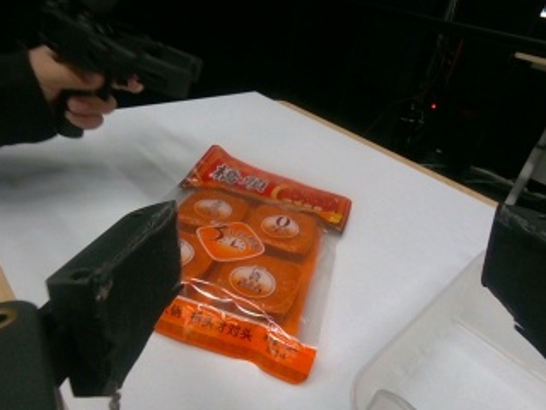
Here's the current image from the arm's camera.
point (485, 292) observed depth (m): 0.278
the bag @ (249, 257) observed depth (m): 0.302
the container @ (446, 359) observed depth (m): 0.267
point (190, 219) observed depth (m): 0.337
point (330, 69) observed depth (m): 1.567
